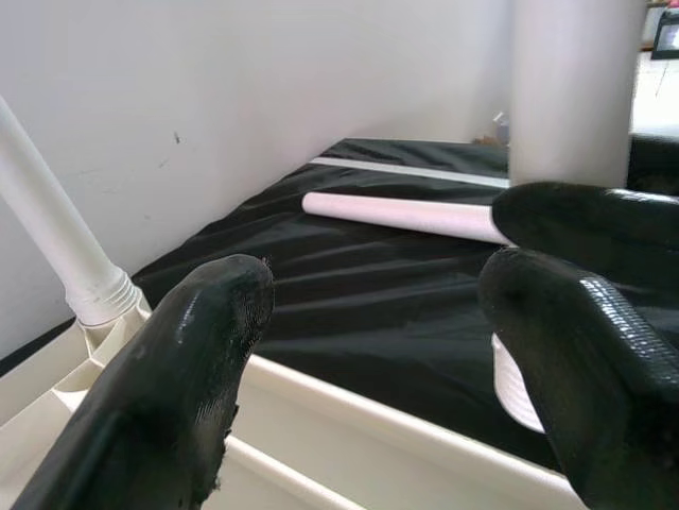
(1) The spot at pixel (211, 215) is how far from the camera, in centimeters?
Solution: 58.0 centimeters.
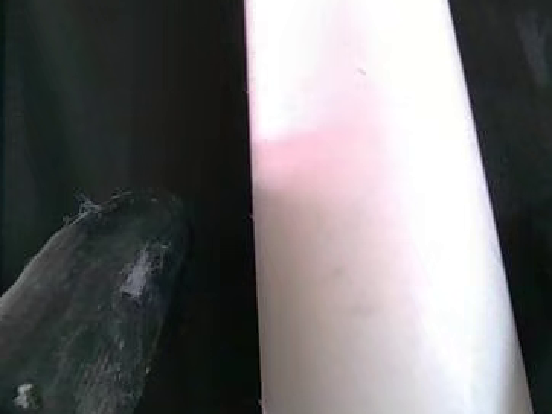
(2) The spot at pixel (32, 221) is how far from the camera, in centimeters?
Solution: 11.8 centimeters.
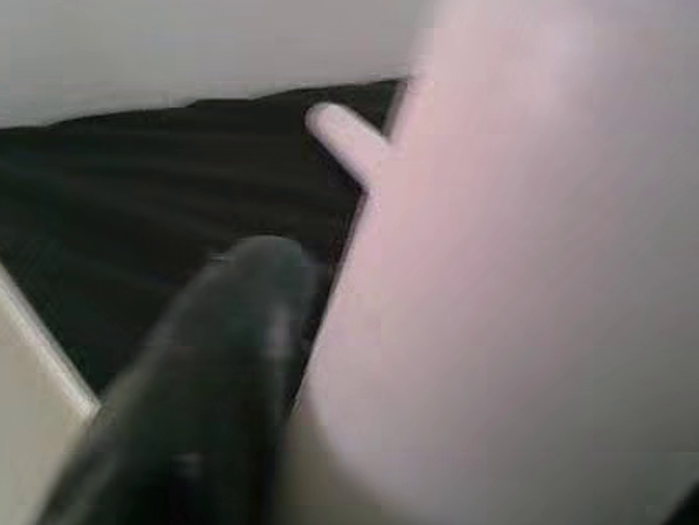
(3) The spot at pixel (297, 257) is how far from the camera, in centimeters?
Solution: 7.8 centimeters.
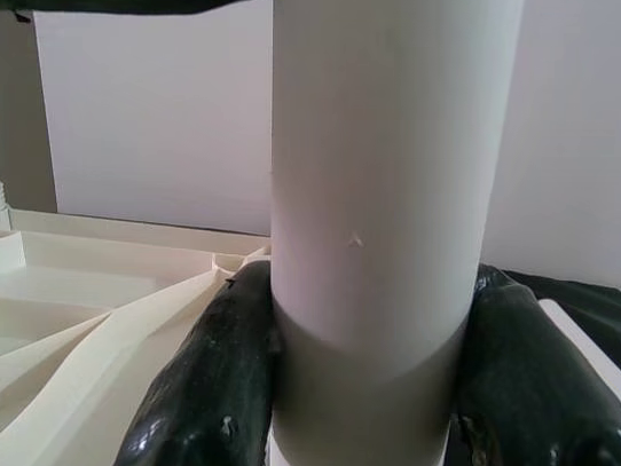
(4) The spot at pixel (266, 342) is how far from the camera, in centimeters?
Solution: 7.0 centimeters.
